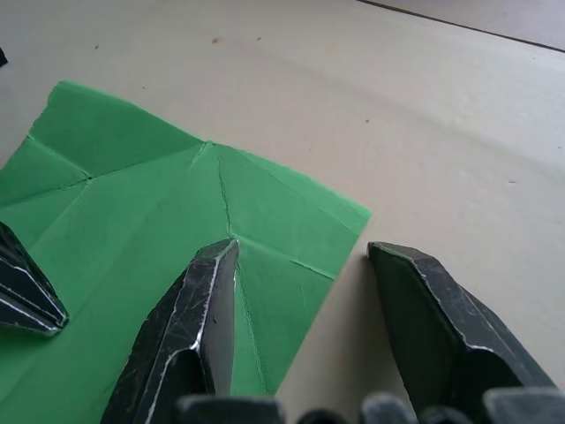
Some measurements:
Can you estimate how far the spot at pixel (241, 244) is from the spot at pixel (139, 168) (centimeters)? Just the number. 5.6
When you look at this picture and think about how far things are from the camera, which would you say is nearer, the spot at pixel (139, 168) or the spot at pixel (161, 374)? spot at pixel (161, 374)
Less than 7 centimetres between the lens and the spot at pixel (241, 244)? no
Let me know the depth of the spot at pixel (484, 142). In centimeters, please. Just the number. 11.5
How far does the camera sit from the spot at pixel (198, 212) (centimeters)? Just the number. 12.0
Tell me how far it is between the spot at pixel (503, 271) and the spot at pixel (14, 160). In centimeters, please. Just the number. 18.8
